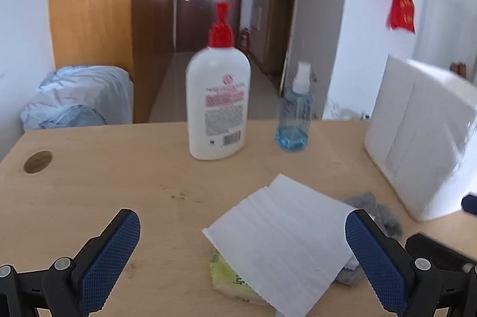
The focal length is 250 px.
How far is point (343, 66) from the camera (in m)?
1.48
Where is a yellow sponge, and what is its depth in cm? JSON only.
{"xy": [230, 280], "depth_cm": 17.6}
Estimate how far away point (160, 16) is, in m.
2.18
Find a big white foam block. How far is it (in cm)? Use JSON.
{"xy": [436, 137], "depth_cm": 21.4}
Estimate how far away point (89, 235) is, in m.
0.20
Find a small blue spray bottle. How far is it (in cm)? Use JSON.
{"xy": [296, 113], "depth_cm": 33.2}
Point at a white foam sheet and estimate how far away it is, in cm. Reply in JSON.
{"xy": [282, 242], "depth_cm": 19.9}
